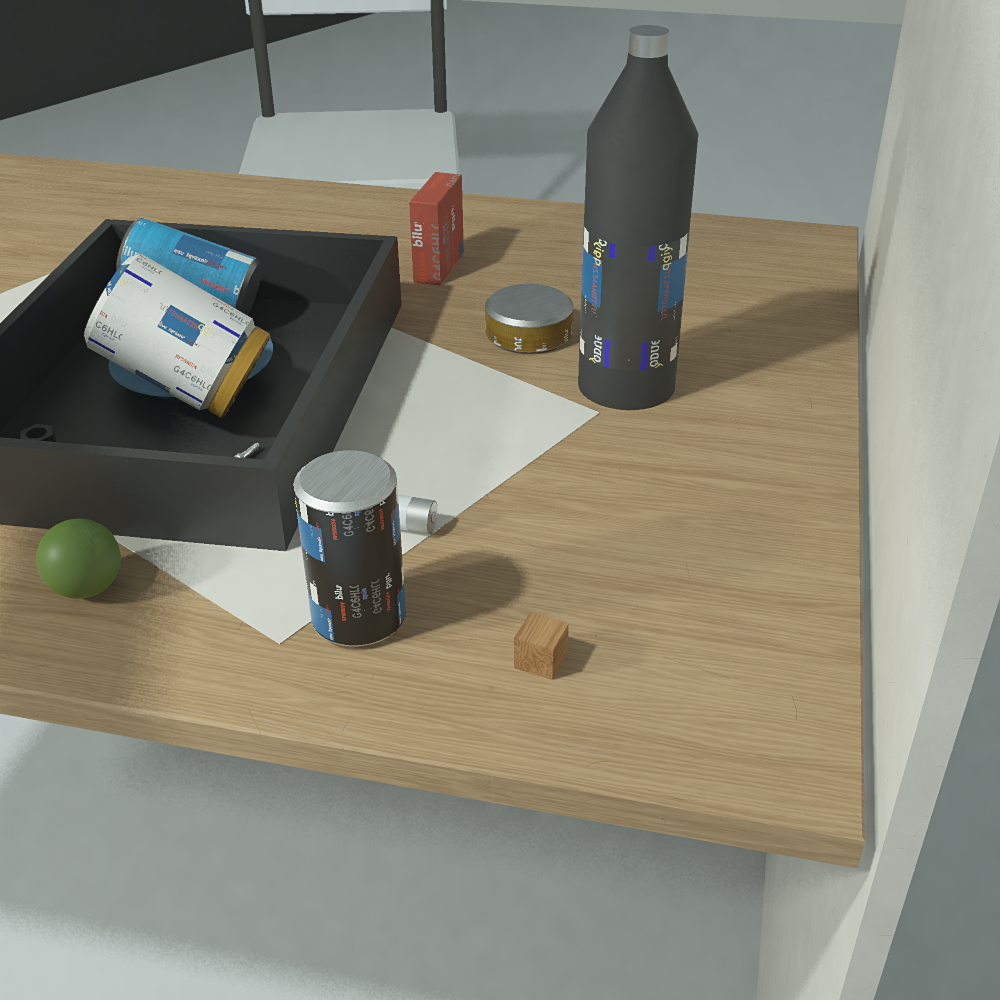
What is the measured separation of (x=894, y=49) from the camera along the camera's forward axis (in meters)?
4.596

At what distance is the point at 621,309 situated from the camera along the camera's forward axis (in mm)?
1014

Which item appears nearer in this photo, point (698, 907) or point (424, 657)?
point (424, 657)

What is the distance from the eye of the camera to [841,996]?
77.3cm

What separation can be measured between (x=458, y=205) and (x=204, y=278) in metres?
0.295

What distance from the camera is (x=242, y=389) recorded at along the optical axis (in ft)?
3.593

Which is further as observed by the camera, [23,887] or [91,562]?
[23,887]

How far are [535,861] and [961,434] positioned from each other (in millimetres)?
1172

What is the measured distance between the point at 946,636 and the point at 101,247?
0.915 meters

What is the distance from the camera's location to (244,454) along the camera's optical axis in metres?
0.999

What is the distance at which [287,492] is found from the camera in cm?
90.3

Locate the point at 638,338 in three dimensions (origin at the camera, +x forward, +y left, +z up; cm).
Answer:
(102.8, -11.7, 13.6)

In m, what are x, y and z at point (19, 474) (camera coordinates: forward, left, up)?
(0.908, 0.358, 0.019)

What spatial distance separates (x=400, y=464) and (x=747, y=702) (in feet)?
1.190

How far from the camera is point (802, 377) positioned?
1.114 meters

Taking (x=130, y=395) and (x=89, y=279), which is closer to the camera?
(x=130, y=395)

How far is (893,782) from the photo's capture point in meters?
0.677
